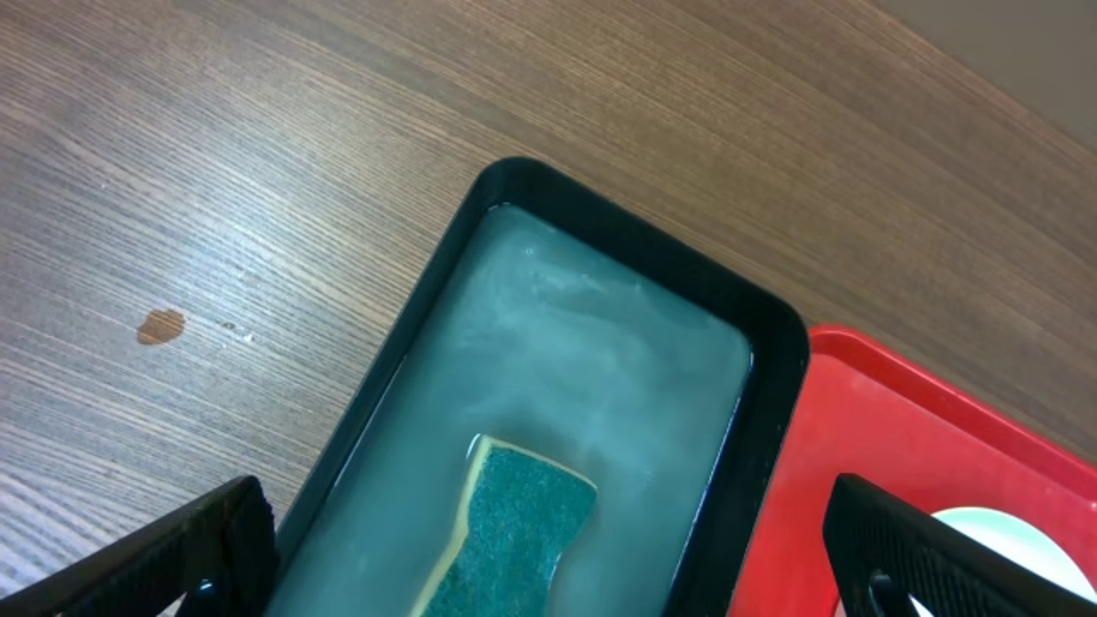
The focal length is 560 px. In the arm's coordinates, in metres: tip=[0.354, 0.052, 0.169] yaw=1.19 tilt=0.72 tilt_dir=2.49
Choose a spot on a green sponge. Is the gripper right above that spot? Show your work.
Green sponge: pixel (527, 497)
Going straight down, the gripper lands at: (460, 465)
Gap right in the image ≈ 0.028 m
Gap up in the image ≈ -0.013 m
Image right, in the arm's axes = (cos(yaw), sin(yaw)) = (cos(1.19), sin(1.19)) = (0.372, 0.928)
Image up, in the arm's axes = (-sin(yaw), cos(yaw)) = (-0.928, 0.372)
Move = gap right · image right + gap up · image up = 0.028 · (0.372, 0.928) + (-0.013) · (-0.928, 0.372) = (0.022, 0.021) m
Goal = tip + move = (0.354, 0.052) + (0.022, 0.021) = (0.376, 0.073) m
Length of the move = √(0.022² + 0.021²) = 0.030 m
Lined up (within 0.02 m)? 0.030 ≥ 0.02, so no
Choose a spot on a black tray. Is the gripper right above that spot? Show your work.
Black tray: pixel (520, 182)
Going straight down, the gripper lands at: (460, 465)
Gap right in the image ≈ 0.021 m
Gap up in the image ≈ 0.136 m
Image right, in the arm's axes = (cos(yaw), sin(yaw)) = (cos(1.19), sin(1.19)) = (0.372, 0.928)
Image up, in the arm's axes = (-sin(yaw), cos(yaw)) = (-0.928, 0.372)
Move = gap right · image right + gap up · image up = 0.021 · (0.372, 0.928) + 0.136 · (-0.928, 0.372) = (-0.118, 0.070) m
Goal = tip + move = (0.354, 0.052) + (-0.118, 0.070) = (0.236, 0.122) m
Length of the move = √((-0.118)² + 0.070²) = 0.137 m
Lined up (within 0.02 m)? 0.137 ≥ 0.02, so no
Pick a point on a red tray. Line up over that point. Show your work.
Red tray: pixel (888, 425)
Going straight down, the gripper lands at: (460, 465)
Gap right in the image ≈ 0.250 m
Gap up in the image ≈ 0.022 m
Image right, in the arm's axes = (cos(yaw), sin(yaw)) = (cos(1.19), sin(1.19)) = (0.372, 0.928)
Image up, in the arm's axes = (-sin(yaw), cos(yaw)) = (-0.928, 0.372)
Move = gap right · image right + gap up · image up = 0.250 · (0.372, 0.928) + 0.022 · (-0.928, 0.372) = (0.073, 0.240) m
Goal = tip + move = (0.354, 0.052) + (0.073, 0.240) = (0.427, 0.292) m
Length of the move = √(0.073² + 0.240²) = 0.251 m
Already lined up (within 0.02 m)? 0.251 ≥ 0.02, so no
